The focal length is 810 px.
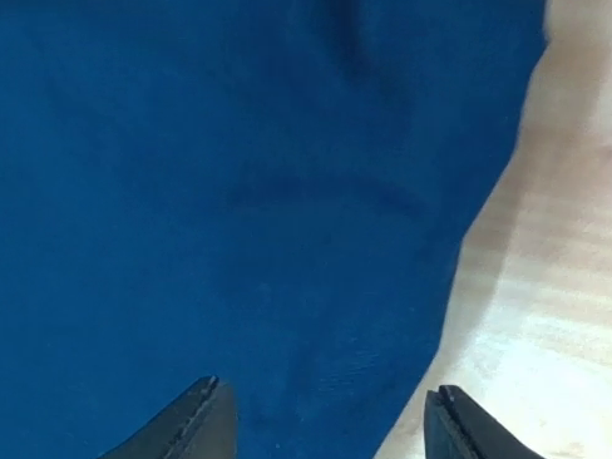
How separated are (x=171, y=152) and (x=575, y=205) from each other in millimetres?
122

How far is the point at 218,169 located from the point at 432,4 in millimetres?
80

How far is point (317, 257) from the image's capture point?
0.249 metres

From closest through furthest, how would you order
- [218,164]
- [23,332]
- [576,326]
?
[576,326], [218,164], [23,332]

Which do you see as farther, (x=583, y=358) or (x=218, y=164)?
(x=218, y=164)

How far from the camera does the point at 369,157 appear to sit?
0.772ft

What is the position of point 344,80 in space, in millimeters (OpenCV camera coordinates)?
(11, -41, 232)

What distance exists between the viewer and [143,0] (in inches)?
9.67

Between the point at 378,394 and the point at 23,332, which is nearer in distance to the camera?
the point at 378,394

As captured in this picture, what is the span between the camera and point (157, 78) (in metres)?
0.250

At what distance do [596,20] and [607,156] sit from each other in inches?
1.36

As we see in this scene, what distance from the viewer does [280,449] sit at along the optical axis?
26.9 cm

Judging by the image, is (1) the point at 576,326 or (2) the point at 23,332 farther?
(2) the point at 23,332

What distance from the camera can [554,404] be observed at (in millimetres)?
236

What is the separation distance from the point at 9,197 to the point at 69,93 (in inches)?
1.78

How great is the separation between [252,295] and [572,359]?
100mm

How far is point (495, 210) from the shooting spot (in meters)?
0.227

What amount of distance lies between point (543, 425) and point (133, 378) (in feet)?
0.458

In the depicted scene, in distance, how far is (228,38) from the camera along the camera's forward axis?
0.786ft

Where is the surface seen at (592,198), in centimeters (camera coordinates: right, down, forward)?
(7.8, -0.8, 21.8)

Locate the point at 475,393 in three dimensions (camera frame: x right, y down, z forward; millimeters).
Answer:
(52, 50, 243)

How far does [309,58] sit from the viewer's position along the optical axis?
23.3 centimetres

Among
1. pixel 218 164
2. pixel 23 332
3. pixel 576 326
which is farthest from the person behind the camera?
pixel 23 332
